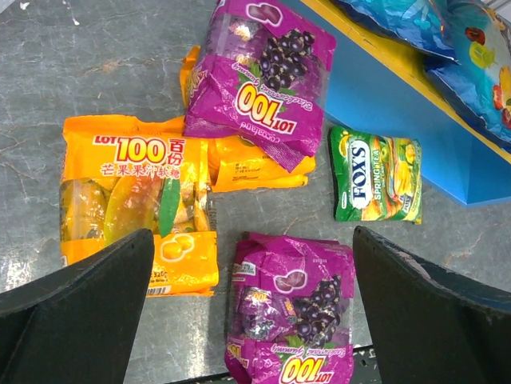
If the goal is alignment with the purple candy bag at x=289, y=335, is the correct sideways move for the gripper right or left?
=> Right.
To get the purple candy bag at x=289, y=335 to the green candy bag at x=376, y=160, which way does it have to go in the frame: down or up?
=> Up.
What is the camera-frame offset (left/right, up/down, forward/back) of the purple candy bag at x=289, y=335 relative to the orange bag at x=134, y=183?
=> Right: 5.4 in; down: 5.8 in; forward: 1.7 in.
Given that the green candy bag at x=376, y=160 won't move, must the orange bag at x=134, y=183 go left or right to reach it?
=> Right.
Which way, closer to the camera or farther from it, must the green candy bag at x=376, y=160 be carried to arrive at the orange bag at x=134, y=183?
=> Closer.
